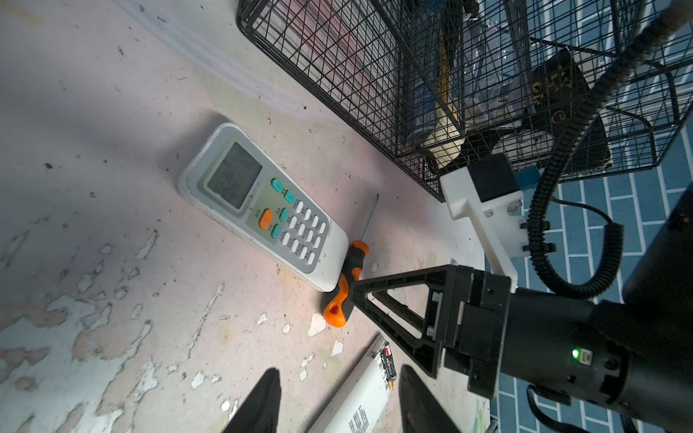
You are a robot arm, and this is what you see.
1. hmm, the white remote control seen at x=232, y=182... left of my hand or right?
left
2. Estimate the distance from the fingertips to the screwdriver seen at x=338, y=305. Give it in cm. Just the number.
10.9
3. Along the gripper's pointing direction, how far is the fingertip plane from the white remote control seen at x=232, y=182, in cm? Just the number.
8.6
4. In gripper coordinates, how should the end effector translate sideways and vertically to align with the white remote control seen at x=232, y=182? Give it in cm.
left by 6.2; up by 4.9
